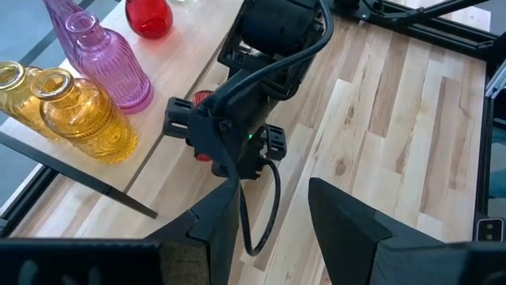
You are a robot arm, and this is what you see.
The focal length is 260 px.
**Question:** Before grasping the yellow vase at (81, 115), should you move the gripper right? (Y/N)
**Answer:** N

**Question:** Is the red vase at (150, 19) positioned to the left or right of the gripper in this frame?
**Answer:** Left, that's it.

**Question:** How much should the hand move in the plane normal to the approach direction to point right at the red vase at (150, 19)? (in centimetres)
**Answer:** Shift 16.7 centimeters to the left and 10.2 centimeters up.

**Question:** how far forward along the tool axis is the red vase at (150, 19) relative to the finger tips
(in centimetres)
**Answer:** About 32.5 centimeters.

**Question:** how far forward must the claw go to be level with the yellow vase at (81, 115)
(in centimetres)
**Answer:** It's 13.8 centimeters.

